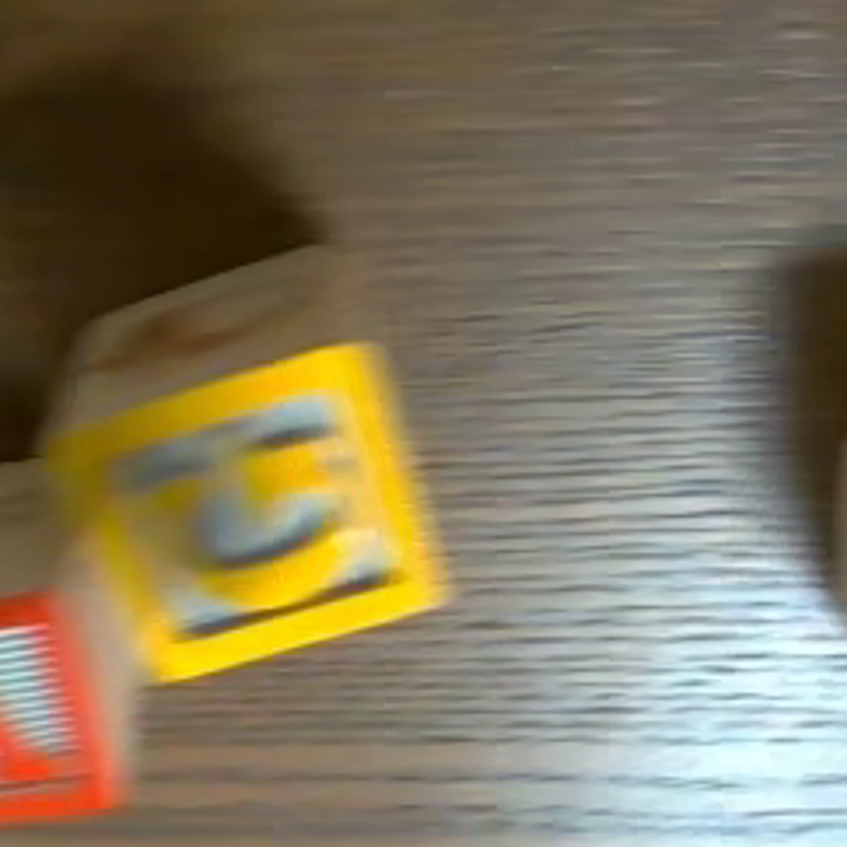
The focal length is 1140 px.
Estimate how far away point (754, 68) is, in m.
0.116
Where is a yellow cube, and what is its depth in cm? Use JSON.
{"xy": [229, 460], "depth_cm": 10.5}
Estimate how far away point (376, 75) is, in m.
0.116
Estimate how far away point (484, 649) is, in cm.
15.4
